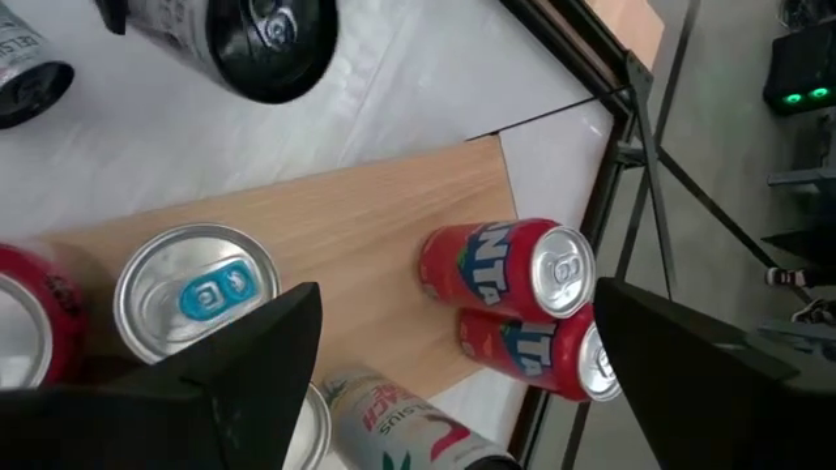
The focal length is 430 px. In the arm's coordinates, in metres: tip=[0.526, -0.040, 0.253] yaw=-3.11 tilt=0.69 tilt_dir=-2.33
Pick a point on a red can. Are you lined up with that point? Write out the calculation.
Red can: pixel (510, 268)
Where the gripper would land, going straight down: (266, 289)
Error right in the picture ≈ 0.106 m
Error up in the picture ≈ 0.014 m
Picture right, in the arm's axes = (cos(yaw), sin(yaw)) = (cos(-3.11), sin(-3.11)) = (-1.000, -0.032)
Picture up, in the arm's axes = (-sin(yaw), cos(yaw)) = (0.032, -1.000)
Move = error right * picture right + error up * picture up = 0.106 * (-1.000, -0.032) + 0.014 * (0.032, -1.000) = (-0.106, -0.017) m
Goal = tip + move = (0.526, -0.040) + (-0.106, -0.017) = (0.420, -0.057) m
Length of the move = sqrt((-0.106)^2 + (-0.017)^2) = 0.107 m
Lined up (within 0.02 m)? 0.107 >= 0.02, so no
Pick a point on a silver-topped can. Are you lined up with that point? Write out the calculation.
Silver-topped can: pixel (199, 278)
Where the gripper would land, going straight down: (266, 289)
Error right in the picture ≈ -0.056 m
Error up in the picture ≈ 0.008 m
Picture right, in the arm's axes = (cos(yaw), sin(yaw)) = (cos(-3.11), sin(-3.11)) = (-1.000, -0.032)
Picture up, in the arm's axes = (-sin(yaw), cos(yaw)) = (0.032, -1.000)
Move = error right * picture right + error up * picture up = -0.056 * (-1.000, -0.032) + 0.008 * (0.032, -1.000) = (0.056, -0.006) m
Goal = tip + move = (0.526, -0.040) + (0.056, -0.006) = (0.582, -0.046) m
Length of the move = sqrt(0.056^2 + (-0.006)^2) = 0.056 m
Lined up (within 0.02 m)? 0.056 >= 0.02, so no
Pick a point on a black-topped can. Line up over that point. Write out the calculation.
Black-topped can: pixel (256, 43)
Where the gripper would land, going straight down: (266, 289)
Error right in the picture ≈ -0.042 m
Error up in the picture ≈ 0.092 m
Picture right, in the arm's axes = (cos(yaw), sin(yaw)) = (cos(-3.11), sin(-3.11)) = (-1.000, -0.032)
Picture up, in the arm's axes = (-sin(yaw), cos(yaw)) = (0.032, -1.000)
Move = error right * picture right + error up * picture up = -0.042 * (-1.000, -0.032) + 0.092 * (0.032, -1.000) = (0.045, -0.091) m
Goal = tip + move = (0.526, -0.040) + (0.045, -0.091) = (0.571, -0.131) m
Length of the move = sqrt(0.045^2 + (-0.091)^2) = 0.102 m
Lined up before the move (within 0.02 m)? 0.102 >= 0.02, so no
